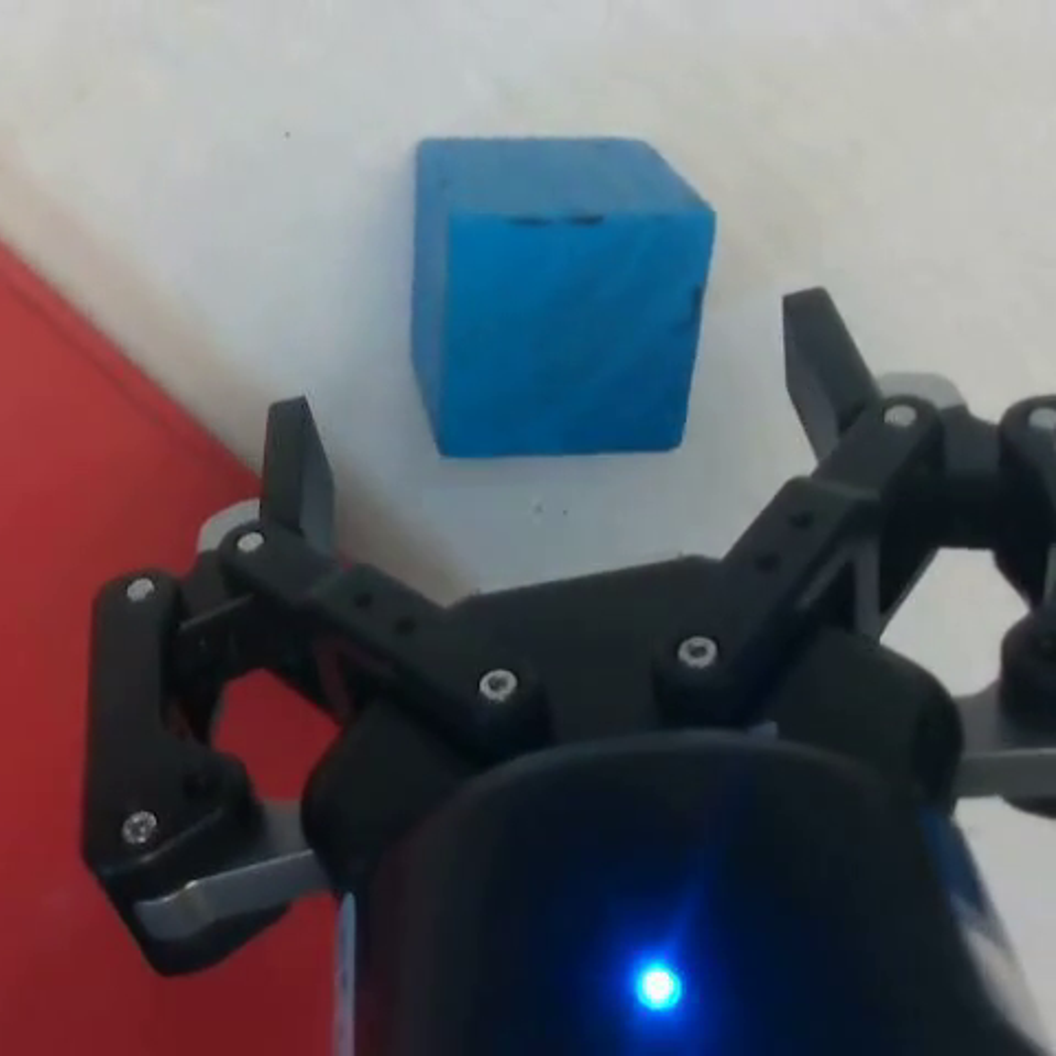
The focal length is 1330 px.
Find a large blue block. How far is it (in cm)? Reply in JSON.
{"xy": [564, 251], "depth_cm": 24.0}
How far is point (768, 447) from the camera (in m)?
0.326
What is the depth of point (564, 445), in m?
0.261
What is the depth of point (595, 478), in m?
0.326
